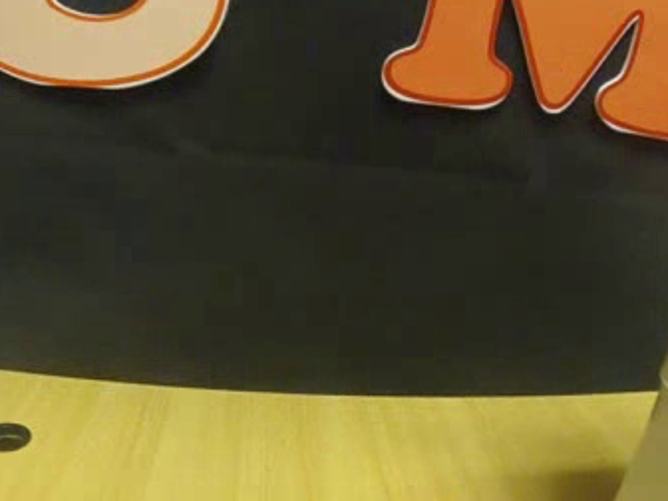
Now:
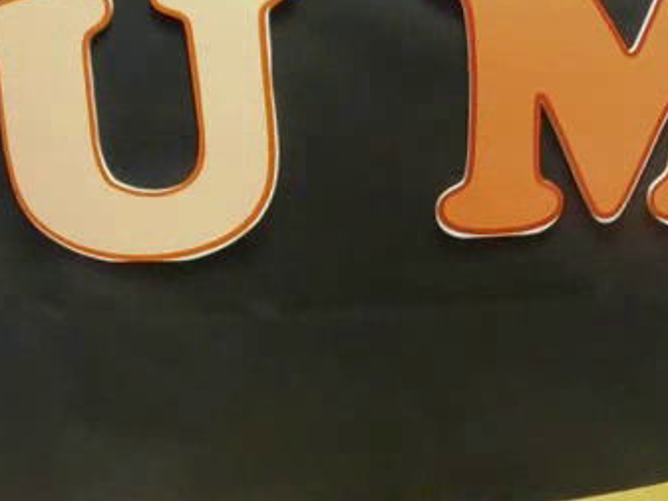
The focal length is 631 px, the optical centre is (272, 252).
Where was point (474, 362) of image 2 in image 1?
[395, 235]
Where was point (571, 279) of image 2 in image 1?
[508, 164]
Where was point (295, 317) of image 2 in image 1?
[221, 164]
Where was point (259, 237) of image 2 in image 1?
[196, 74]
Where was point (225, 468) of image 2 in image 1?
[129, 320]
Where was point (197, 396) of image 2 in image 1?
[109, 240]
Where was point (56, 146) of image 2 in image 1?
out of view
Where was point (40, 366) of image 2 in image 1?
out of view
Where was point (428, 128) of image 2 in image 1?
out of view
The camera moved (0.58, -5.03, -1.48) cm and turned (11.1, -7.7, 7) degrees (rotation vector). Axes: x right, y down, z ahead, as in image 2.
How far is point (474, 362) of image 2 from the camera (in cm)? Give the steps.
Same point in image 1: (395, 235)
Lens distortion: too large to triangulate
Depth by eye ≈ 63.3 cm
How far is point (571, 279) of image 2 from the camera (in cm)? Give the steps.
Same point in image 1: (508, 164)
Lens distortion: too large to triangulate
Depth by eye ≈ 60.1 cm
